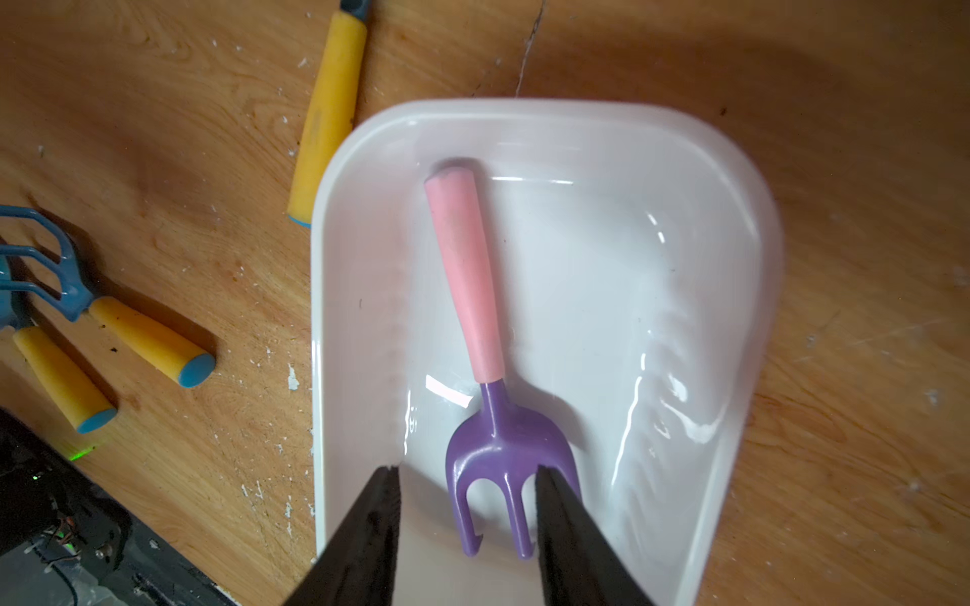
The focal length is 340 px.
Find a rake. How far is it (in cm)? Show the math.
Pixel: (468, 294)
Opposite edges: (448, 168), (528, 558)
Apparent size = sqrt((528 - 448)^2 + (558 - 168)^2) = 398 px
Physical size: about 19.9 cm
Depth = focal length * physical size / apparent size = 340 * 19.9 / 398 = 17.0 cm
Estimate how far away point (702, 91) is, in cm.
15.1
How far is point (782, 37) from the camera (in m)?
0.141
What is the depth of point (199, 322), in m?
0.258
